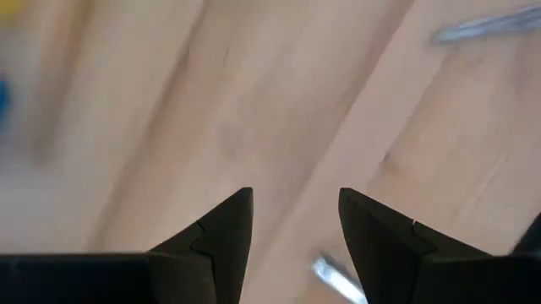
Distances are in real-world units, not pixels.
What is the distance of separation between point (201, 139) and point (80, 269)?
0.632 ft

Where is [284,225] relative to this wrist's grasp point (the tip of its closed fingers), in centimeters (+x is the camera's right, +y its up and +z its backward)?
(0.0, -4.2, -12.8)

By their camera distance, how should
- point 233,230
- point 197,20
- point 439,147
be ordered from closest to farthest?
point 233,230 → point 197,20 → point 439,147

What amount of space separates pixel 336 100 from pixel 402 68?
5.8 centimetres

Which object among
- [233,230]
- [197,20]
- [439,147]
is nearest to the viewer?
[233,230]

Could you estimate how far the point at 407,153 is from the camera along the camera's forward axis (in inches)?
9.02

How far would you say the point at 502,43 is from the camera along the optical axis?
8.46 inches

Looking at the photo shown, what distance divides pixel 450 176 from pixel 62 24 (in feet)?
1.098

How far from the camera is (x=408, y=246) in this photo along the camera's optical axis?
0.061 meters

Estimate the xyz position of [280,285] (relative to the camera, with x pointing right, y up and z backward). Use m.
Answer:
(0.007, -0.120, -0.248)

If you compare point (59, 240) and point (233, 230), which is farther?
point (59, 240)

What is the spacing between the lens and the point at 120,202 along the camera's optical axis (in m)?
0.230

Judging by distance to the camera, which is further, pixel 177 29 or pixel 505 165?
pixel 505 165

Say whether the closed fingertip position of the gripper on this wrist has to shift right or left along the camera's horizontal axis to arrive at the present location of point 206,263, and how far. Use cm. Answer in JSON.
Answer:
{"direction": "left", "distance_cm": 2.4}

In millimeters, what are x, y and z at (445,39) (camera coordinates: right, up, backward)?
(135, 91, -213)

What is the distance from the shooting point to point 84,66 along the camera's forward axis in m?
0.210

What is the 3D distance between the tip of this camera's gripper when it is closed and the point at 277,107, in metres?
0.124

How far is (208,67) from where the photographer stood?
0.213 m

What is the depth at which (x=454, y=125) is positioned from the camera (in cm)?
22.6

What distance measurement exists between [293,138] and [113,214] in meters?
0.166

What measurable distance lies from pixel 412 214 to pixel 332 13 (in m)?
0.181

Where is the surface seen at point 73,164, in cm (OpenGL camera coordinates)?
(-16.4, -0.8, -22.4)

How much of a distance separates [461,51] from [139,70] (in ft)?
0.832

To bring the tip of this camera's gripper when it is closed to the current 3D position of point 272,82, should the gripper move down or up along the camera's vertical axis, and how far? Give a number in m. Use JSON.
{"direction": "up", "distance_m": 0.076}

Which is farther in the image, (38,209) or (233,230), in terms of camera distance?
(38,209)

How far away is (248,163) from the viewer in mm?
227

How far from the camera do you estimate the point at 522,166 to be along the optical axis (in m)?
0.234
